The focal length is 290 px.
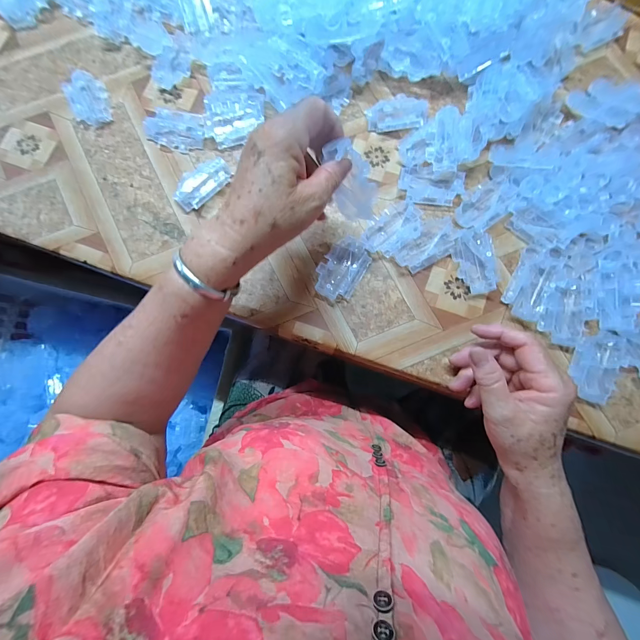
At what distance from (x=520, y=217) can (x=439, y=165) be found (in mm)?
104

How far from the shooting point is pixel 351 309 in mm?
315

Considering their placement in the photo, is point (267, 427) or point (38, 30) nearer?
point (267, 427)

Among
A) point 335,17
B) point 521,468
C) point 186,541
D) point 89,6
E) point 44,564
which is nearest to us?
point 44,564

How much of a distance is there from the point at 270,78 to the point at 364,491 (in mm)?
432

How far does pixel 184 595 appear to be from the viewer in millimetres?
152

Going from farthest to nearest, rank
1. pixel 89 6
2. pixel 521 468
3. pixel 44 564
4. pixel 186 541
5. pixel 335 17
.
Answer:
pixel 89 6 → pixel 335 17 → pixel 521 468 → pixel 186 541 → pixel 44 564

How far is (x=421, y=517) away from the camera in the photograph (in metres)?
0.236

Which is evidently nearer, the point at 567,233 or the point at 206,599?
the point at 206,599

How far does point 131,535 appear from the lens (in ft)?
0.556

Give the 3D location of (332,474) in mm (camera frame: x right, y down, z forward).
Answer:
(10, 126, 240)

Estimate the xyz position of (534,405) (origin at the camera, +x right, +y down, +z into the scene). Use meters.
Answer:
(0.170, 0.068, 0.233)

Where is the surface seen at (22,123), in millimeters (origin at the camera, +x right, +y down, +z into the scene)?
(-352, -232, 349)

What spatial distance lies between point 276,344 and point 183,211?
21.9 cm

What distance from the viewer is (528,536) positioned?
0.254 m

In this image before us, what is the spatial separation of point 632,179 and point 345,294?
333 millimetres

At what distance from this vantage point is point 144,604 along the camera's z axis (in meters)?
0.141

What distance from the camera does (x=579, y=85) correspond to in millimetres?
349

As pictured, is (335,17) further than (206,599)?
Yes

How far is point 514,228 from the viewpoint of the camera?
0.322 metres

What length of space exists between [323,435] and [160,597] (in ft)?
0.535

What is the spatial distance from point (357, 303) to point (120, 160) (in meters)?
0.324

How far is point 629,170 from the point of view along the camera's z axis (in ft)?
1.052
